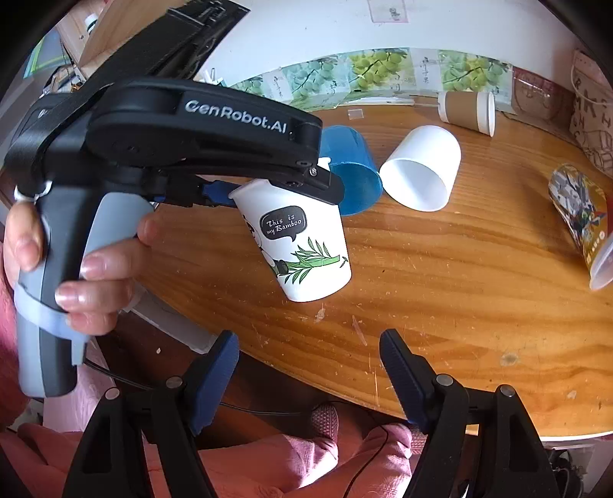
How much distance separates the camera from the surface at (x=475, y=336) (centimetres)? Answer: Approximately 13.8 centimetres.
Camera-to-surface at (x=174, y=253) range (centimetres)? Answer: Approximately 30.3 centimetres.
the surface at (x=287, y=331) or the surface at (x=215, y=201) nearer to camera Answer: The surface at (x=215, y=201).
What's the range from the camera to the surface at (x=295, y=375) (centimetres)? Answer: Approximately 17.0 centimetres.
What depth does the camera see the surface at (x=454, y=307) at (centimetres)? Answer: Approximately 15.5 centimetres.
What's the distance to the surface at (x=312, y=362) from the camera position (centimetres)? Answer: Approximately 17.1 centimetres.
Estimate how far the surface at (x=454, y=307) lies from the surface at (x=215, y=201) in the physical scene. (in centimetres) Answer: Approximately 19.9 centimetres.
